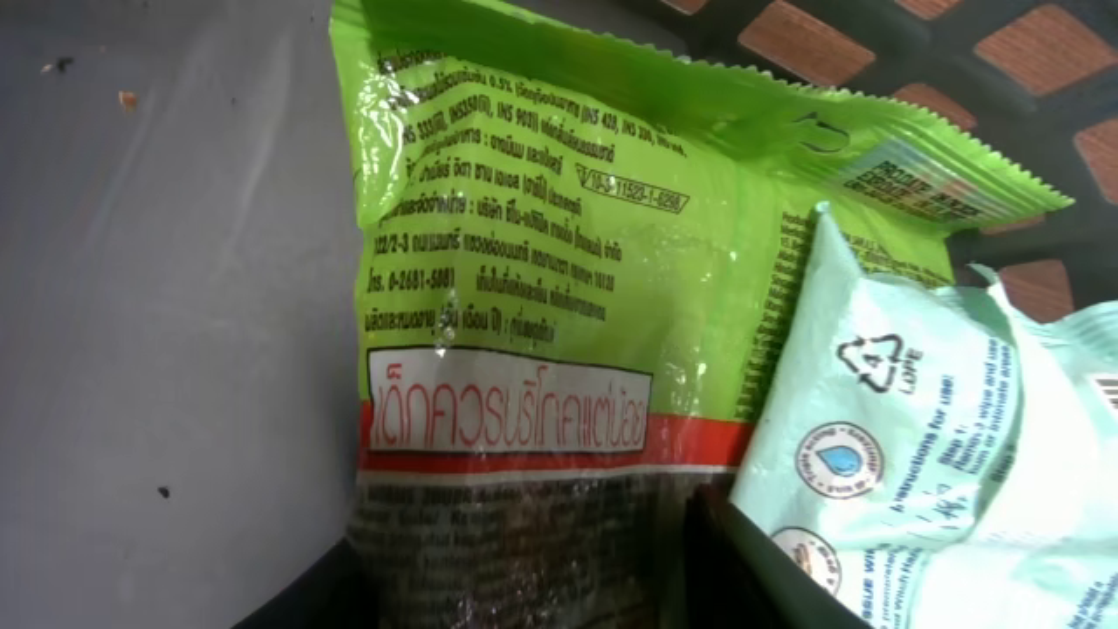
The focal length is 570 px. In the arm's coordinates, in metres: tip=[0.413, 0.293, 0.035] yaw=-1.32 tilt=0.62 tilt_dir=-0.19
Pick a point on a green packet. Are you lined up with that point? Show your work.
Green packet: at (596, 175)
Going straight down, the gripper lands at: (555, 517)
Error right in the image ~ -0.004 m
Error up in the image ~ 0.050 m
Image right, in the arm's axes = (cos(yaw), sin(yaw)) = (cos(-1.32), sin(-1.32)) = (0.248, -0.969)
Image up, in the arm's axes = (-sin(yaw), cos(yaw)) = (0.969, 0.248)
Move = error right * image right + error up * image up = -0.004 * (0.248, -0.969) + 0.050 * (0.969, 0.248) = (0.047, 0.016) m
New position = tip + move = (0.413, 0.293) + (0.047, 0.016) = (0.460, 0.309) m
Length of the move = sqrt(0.047**2 + 0.016**2) = 0.050 m
Lined up (within 0.02 m)? 0.050 >= 0.02, so no
